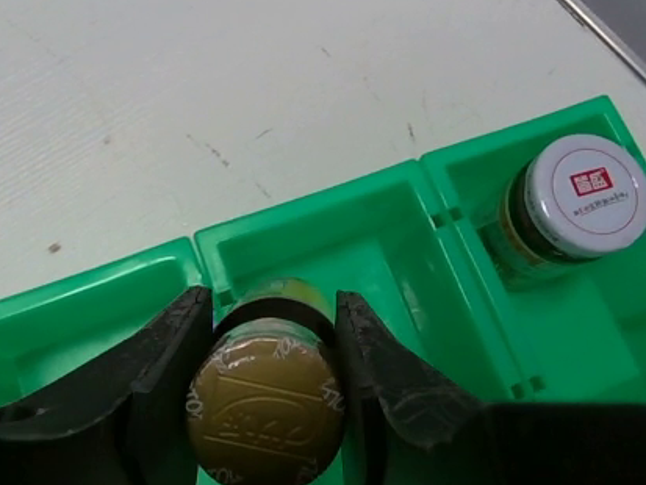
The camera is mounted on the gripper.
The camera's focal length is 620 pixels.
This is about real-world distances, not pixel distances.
From point [485, 35] to point [8, 47] it is 32.2 cm.
From point [385, 393] to point [308, 138] it is 32.1 cm.
From point [230, 72] to point [177, 218] it is 10.5 cm.
